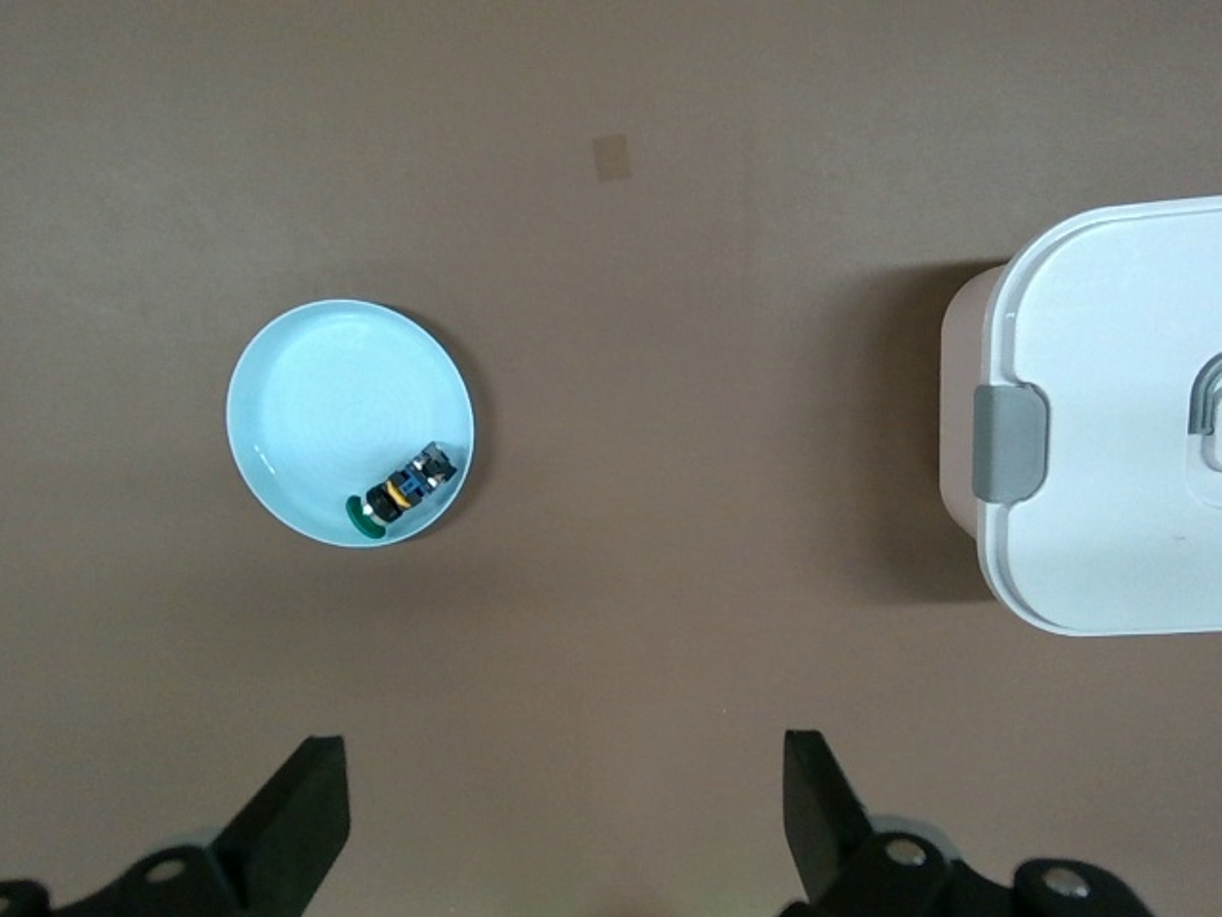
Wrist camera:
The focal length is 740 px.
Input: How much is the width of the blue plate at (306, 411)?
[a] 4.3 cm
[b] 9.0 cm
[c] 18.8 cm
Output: c
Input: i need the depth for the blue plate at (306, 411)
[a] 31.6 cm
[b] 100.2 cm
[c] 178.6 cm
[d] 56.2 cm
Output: d
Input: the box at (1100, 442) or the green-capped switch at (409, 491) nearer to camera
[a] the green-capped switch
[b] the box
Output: b
